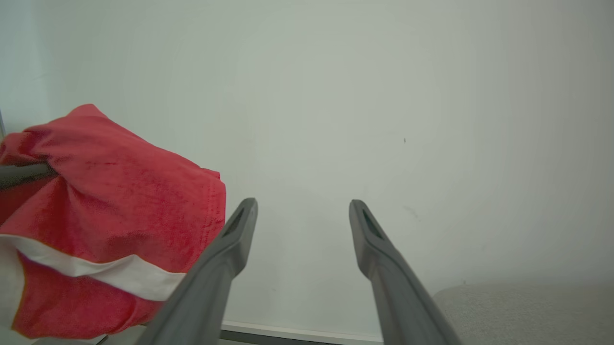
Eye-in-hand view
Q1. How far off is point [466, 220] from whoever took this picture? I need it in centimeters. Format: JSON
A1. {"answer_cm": 51.7}

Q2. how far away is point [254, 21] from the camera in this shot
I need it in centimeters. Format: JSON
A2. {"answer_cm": 50.3}

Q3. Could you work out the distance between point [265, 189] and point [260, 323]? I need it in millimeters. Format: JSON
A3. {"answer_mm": 430}

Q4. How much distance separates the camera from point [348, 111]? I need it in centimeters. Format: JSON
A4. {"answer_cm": 51.3}

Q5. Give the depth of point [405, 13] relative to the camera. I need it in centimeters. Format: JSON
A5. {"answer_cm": 44.2}

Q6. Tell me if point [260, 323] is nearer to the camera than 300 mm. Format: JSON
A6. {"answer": false}

